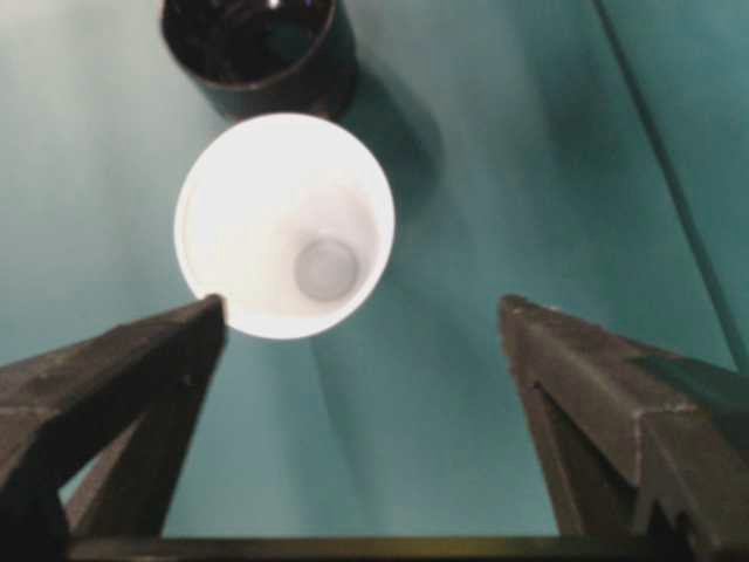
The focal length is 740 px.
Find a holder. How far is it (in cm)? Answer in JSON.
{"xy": [260, 53], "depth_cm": 33.7}
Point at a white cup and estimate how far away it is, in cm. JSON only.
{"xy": [283, 226], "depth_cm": 31.3}
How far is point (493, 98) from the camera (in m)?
0.33
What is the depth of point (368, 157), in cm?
25.6
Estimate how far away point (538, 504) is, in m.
0.30
